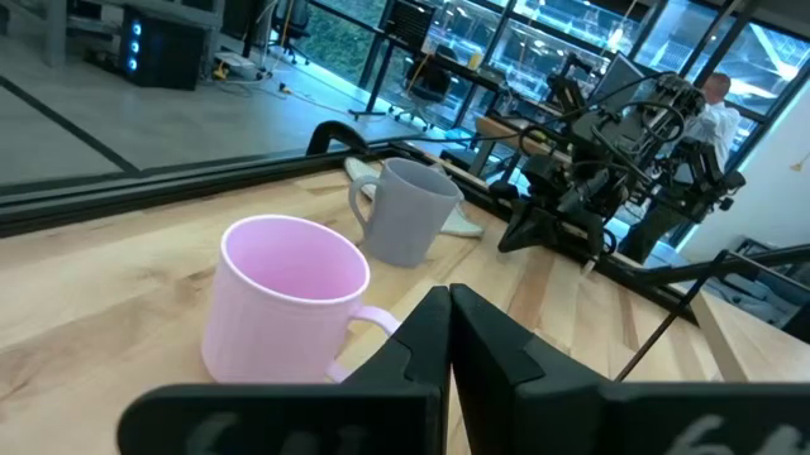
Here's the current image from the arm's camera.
Input: Would a line sliding down from the top of the photo reach the pink mug at (291, 278) before the handle at (363, 181)?
Output: No.
Input: From the camera's perspective, if the gripper moves sideways to knock the handle at (363, 181) aside, is the gripper side farthest from the handle at (363, 181) its left or right?
Output: Right.
Input: Should someone push the pink mug at (291, 278) leftward, as the camera sees it, to bring it within the gripper's reach?
Output: No.
